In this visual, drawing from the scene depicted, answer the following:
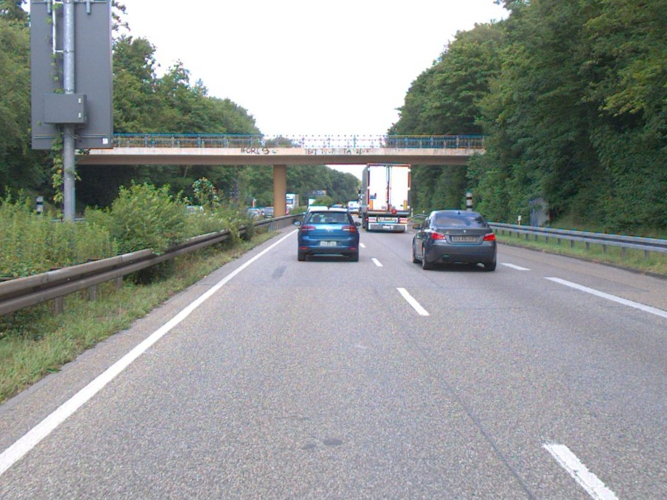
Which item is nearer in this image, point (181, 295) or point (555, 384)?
point (555, 384)

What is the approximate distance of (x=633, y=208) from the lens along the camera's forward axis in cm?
3732

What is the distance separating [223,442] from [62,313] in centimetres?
680

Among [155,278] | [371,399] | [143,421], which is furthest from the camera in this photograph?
[155,278]

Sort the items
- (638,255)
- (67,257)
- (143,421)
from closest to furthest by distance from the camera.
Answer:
1. (143,421)
2. (67,257)
3. (638,255)

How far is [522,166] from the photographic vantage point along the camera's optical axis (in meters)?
57.3

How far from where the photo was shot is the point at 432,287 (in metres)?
19.7

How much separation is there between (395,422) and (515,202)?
51181 mm

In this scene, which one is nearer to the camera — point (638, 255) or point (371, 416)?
point (371, 416)

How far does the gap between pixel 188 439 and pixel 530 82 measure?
39.0 meters

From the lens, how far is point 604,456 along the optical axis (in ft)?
21.0

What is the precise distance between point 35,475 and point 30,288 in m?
4.89

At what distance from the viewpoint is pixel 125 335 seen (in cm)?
1200

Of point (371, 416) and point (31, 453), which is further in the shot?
point (371, 416)

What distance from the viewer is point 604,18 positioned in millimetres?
32672

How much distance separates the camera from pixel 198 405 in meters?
7.83

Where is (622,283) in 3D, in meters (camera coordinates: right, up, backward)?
(6.11, -0.67, -21.36)

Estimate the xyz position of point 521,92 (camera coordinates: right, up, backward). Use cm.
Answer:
(813, 648, -4320)

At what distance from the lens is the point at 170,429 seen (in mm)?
7020

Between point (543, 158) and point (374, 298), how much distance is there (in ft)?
126

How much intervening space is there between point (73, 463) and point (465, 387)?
3.83 m

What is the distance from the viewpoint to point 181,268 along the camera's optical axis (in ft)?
75.4

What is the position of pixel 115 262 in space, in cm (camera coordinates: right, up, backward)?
(-311, -16, -1437)
